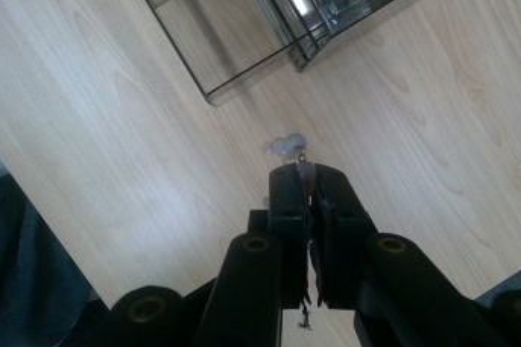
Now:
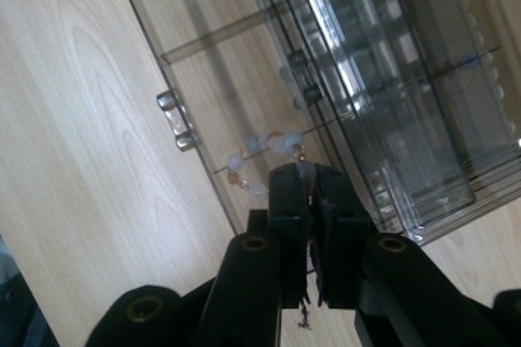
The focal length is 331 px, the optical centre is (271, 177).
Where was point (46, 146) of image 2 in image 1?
[2, 34]
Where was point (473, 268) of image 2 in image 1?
[421, 110]
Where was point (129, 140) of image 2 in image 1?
[81, 20]
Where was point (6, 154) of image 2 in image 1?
out of view
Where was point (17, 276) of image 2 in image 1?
[3, 178]
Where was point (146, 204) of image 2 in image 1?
[107, 80]
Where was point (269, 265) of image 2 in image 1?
on the gripper
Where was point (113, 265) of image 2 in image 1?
[85, 142]
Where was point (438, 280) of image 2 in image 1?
on the gripper
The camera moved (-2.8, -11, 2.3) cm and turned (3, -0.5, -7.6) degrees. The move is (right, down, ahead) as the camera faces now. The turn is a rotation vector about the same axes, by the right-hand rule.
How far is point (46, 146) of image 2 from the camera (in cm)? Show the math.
Match in image 1: (2, 34)
Lens distortion: small
Without the rotation = (2, 34) rotated by (-3, 0.5, 7.6) degrees = (32, 22)
Shift in y = 22 - 146 = -124 px
Pixels from centre = 22 - 177 = -155 px
Depth = (focal length * move down - pixels from centre * move ahead) / shift = (331 * (-11) - (-155) * 2.3) / (-124) = (-3641 - (-356.5)) / (-124) = -3284.5 / (-124) = 26.5 cm
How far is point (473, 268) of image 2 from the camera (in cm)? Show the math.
Match in image 1: (421, 110)
Lens distortion: small
Without the rotation = (421, 110) rotated by (-3, 0.5, 7.6) degrees = (430, 148)
Shift in y = 148 - 268 = -120 px
Pixels from centre = 148 - 177 = -29 px
Depth = (focal length * move down - pixels from centre * move ahead) / shift = (331 * (-11) - (-29) * 2.3) / (-120) = (-3641 - (-66.7)) / (-120) = -3574.3 / (-120) = 29.8 cm
